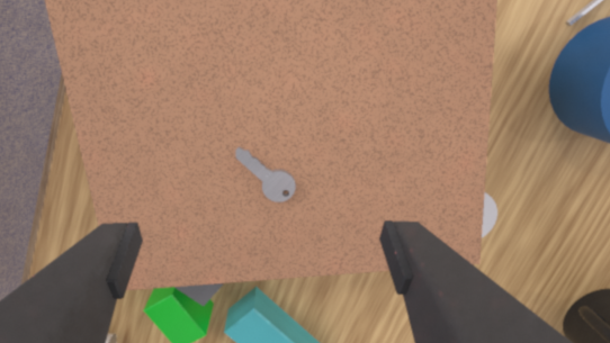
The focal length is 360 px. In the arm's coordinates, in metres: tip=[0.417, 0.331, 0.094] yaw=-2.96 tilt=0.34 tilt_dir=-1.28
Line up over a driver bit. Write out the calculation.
Driver bit: at (595, 1)
Going straight down, the gripper lands at: (270, 128)
Gap right in the image: about 0.236 m
Gap up in the image: about 0.076 m
Image right, in the arm's axes = (cos(yaw), sin(yaw)) = (cos(-2.96), sin(-2.96)) = (-0.984, -0.181)
Image up, in the arm's axes = (-sin(yaw), cos(yaw)) = (0.181, -0.984)
Move = gap right * image right + gap up * image up = 0.236 * (-0.984, -0.181) + 0.076 * (0.181, -0.984) = (-0.218, -0.117) m
Target = tip + move = (0.417, 0.331) + (-0.218, -0.117) = (0.199, 0.214) m
Length of the move = sqrt((-0.218)^2 + (-0.117)^2) = 0.247 m
Lined up before moving (within 0.02 m)? 0.247 >= 0.02, so no
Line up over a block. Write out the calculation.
Block: at (178, 316)
Going straight down, the gripper lands at: (270, 128)
Gap right in the image: about -0.075 m
Gap up in the image: about -0.175 m
Image right, in the arm's axes = (cos(yaw), sin(yaw)) = (cos(-2.96), sin(-2.96)) = (-0.984, -0.181)
Image up, in the arm's axes = (-sin(yaw), cos(yaw)) = (0.181, -0.984)
Move = gap right * image right + gap up * image up = -0.075 * (-0.984, -0.181) + (-0.175) * (0.181, -0.984) = (0.042, 0.186) m
Target = tip + move = (0.417, 0.331) + (0.042, 0.186) = (0.459, 0.517) m
Length of the move = sqrt(0.042^2 + 0.186^2) = 0.191 m
Lined up before moving (within 0.02 m)? 0.191 >= 0.02, so no
